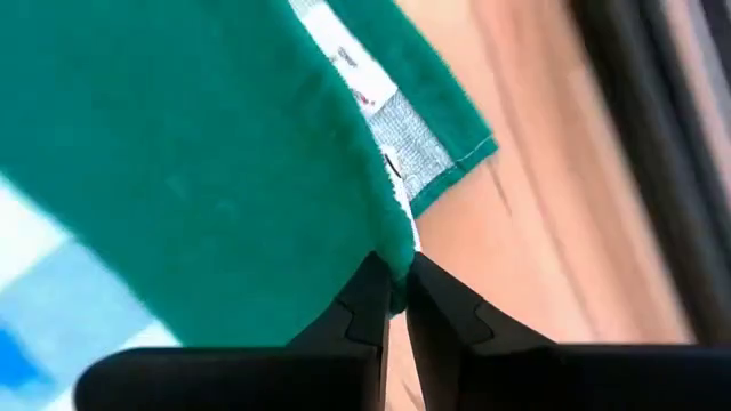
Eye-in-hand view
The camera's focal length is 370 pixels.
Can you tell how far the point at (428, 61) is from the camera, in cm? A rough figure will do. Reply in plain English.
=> The range from the camera to the point at (428, 61) is 14cm.
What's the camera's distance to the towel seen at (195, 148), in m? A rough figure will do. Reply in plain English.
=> Relative to the camera, the towel seen at (195, 148) sits at a depth of 0.13m.
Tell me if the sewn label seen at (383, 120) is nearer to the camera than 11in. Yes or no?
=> Yes
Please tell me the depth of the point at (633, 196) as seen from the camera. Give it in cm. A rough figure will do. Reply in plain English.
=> From the lens, the point at (633, 196) is about 15cm away.
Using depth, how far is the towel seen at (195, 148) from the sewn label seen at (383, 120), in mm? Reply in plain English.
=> Going straight from the towel seen at (195, 148) to the sewn label seen at (383, 120) covers 70mm.
